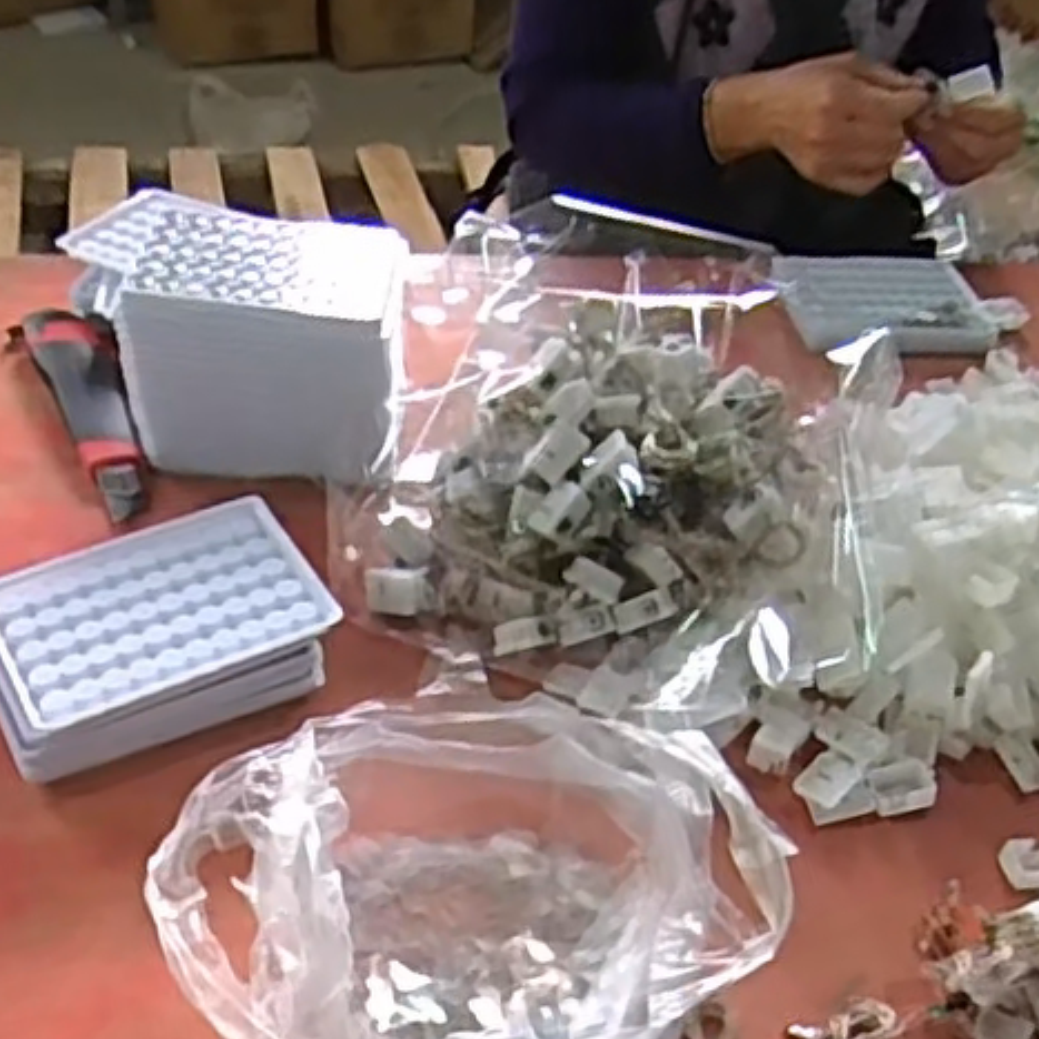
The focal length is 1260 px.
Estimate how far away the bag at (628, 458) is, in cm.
57.5
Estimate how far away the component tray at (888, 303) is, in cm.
82.0
